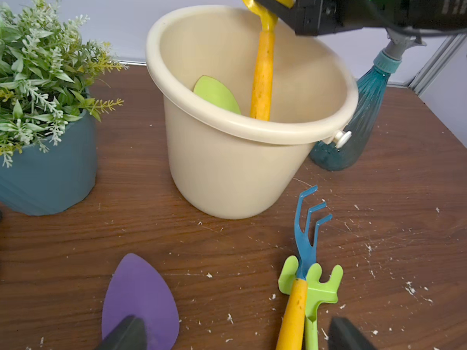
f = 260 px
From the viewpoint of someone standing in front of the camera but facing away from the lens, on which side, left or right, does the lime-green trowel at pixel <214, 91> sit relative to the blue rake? left
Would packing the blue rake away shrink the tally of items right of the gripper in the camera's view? yes
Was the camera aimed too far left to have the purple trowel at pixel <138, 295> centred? no
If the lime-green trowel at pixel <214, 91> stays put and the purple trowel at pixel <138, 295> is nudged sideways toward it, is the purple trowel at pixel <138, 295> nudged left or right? right
